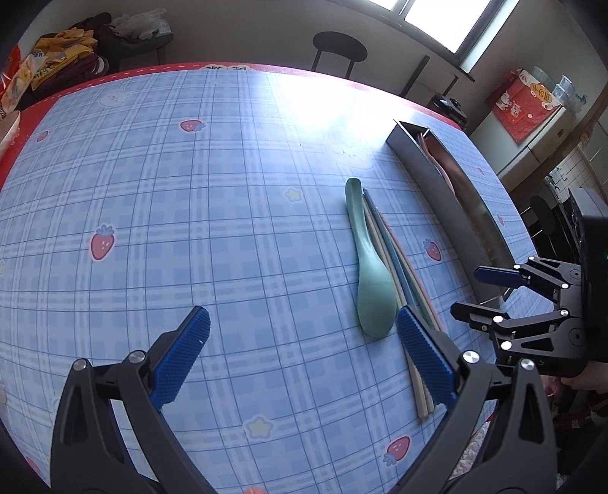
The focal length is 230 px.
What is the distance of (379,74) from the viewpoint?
1.065 metres

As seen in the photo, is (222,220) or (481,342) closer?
(222,220)

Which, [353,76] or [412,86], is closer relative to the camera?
[353,76]

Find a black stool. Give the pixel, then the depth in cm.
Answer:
(338,49), 75.3 cm

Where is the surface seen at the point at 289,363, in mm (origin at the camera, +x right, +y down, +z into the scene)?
(-10, 81, 144)

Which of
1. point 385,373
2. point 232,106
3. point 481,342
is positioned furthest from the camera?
point 232,106

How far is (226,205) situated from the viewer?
0.186 meters

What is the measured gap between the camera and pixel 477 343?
20.0 centimetres

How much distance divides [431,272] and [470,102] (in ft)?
6.551

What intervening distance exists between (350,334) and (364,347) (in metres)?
0.016

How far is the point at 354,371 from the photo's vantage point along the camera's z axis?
0.503 ft

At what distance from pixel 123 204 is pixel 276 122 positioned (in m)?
0.198

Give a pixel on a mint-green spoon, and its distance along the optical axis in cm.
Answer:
(371, 289), 17.1 cm

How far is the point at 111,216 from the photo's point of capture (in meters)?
0.147

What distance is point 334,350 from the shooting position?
0.157 metres

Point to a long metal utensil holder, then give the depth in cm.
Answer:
[418,163], 27.6 cm

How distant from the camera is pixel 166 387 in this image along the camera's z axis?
61 mm

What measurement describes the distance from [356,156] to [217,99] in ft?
0.655

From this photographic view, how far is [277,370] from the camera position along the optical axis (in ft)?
0.459

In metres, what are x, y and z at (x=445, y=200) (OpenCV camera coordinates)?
(0.176, -0.055, 0.251)
